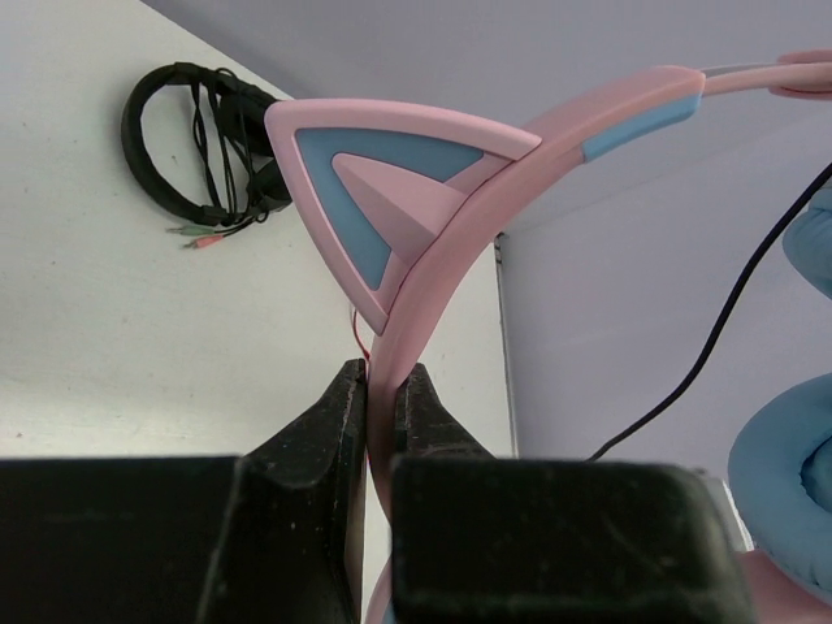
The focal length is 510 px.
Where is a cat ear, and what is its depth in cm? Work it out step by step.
Location: (380, 174)
Edges: (294, 100), (445, 225)
Span in pixels = √((445 - 294)² + (225 - 100)²) = 196 px
Actual span ≈ 3.9 cm
Depth = focal length × actual span / span in pixels = 510 × 3.9 / 196 = 10.1 cm
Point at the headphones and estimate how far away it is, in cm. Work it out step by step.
Location: (241, 104)
Edges: (191, 64), (213, 225)
Span in pixels = √((213 - 191)² + (225 - 64)²) = 162 px
Actual span ≈ 16.3 cm
Depth = focal length × actual span / span in pixels = 510 × 16.3 / 162 = 51.3 cm
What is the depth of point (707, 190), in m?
0.789
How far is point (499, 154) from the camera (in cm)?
10.1
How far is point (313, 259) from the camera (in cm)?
62.7
